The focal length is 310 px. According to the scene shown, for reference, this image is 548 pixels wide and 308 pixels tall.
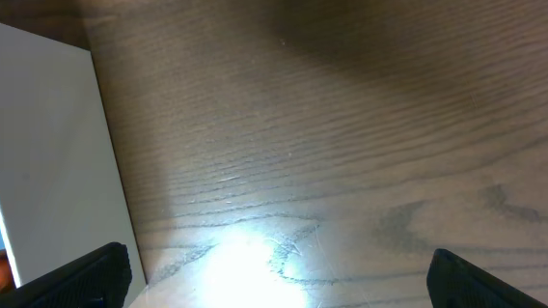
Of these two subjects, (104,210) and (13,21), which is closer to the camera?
(104,210)

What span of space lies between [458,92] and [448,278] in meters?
0.176

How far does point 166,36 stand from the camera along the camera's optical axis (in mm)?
225

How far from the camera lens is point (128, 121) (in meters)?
0.234

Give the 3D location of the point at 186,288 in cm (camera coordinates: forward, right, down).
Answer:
(24.7, -6.9, 10.7)

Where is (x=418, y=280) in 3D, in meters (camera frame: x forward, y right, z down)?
(0.236, 0.110, 0.096)

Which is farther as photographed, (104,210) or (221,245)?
(221,245)

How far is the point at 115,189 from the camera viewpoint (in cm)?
22.5

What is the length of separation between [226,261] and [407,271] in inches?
5.47

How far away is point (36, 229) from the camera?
151 millimetres

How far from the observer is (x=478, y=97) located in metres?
0.218

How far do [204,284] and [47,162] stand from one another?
143 millimetres

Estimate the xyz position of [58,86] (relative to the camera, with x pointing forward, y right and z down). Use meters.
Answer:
(0.186, -0.129, -0.040)

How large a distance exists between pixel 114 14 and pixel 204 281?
0.211 metres

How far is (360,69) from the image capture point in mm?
221

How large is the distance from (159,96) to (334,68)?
0.128 meters

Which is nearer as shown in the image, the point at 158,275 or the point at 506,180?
the point at 506,180

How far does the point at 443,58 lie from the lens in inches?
8.53

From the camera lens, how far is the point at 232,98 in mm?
228

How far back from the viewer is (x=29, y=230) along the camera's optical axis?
0.147m

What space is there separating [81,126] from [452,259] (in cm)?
21.2
